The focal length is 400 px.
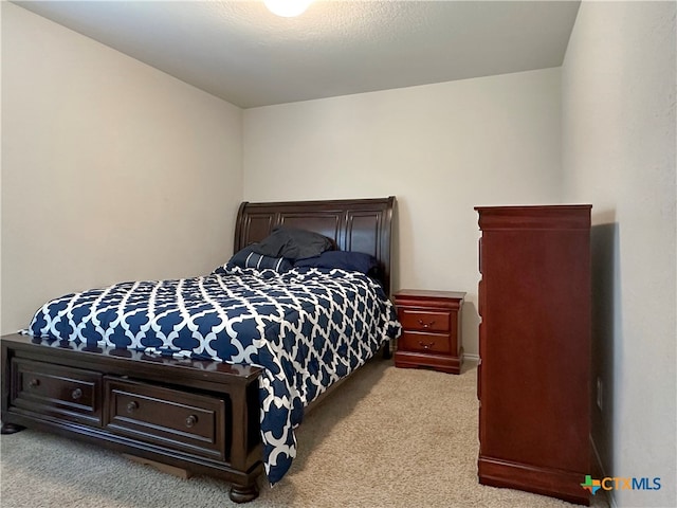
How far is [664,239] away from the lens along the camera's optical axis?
1106 mm

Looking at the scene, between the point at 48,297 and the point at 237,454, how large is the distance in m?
1.78

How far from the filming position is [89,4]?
2.37 metres

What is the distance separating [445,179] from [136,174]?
2574mm

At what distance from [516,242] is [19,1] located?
3028mm

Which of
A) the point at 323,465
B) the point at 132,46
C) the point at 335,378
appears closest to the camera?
the point at 323,465

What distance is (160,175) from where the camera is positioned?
3363 millimetres

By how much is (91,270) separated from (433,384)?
2540 mm

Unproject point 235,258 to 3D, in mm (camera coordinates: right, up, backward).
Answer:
(-929, -43, -3643)

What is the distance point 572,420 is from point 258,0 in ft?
8.66

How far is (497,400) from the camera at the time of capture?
5.59 feet

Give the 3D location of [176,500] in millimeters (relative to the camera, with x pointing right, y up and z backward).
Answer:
(-657, -995, -1636)

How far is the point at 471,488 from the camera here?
1.70 m

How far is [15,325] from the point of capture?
7.73 ft

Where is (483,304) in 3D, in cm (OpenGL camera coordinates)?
(62, -22, -173)

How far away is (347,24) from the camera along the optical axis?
2611 millimetres

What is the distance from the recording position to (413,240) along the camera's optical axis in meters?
3.74

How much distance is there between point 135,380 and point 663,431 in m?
1.94

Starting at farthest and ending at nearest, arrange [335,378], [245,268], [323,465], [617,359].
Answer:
1. [245,268]
2. [335,378]
3. [323,465]
4. [617,359]

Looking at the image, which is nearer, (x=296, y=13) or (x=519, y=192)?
(x=296, y=13)

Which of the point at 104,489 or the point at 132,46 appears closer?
the point at 104,489

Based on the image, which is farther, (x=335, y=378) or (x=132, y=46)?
(x=132, y=46)

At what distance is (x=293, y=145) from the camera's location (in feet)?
13.8
